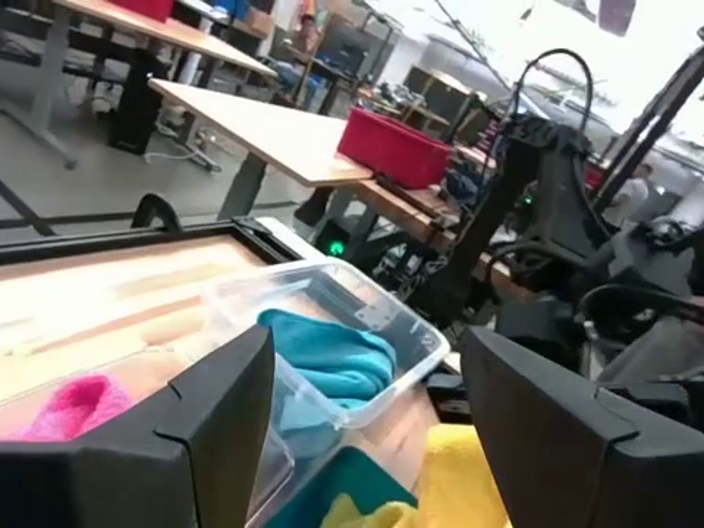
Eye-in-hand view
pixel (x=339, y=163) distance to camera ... 2.0 meters.
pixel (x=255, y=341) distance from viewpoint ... 0.1 meters.
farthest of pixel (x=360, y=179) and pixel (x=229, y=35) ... Pixel (x=229, y=35).
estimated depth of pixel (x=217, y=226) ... 0.9 meters.
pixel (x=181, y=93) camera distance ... 1.7 meters.
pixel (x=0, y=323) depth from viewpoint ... 0.5 meters.
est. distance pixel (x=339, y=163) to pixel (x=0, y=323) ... 1.6 meters.
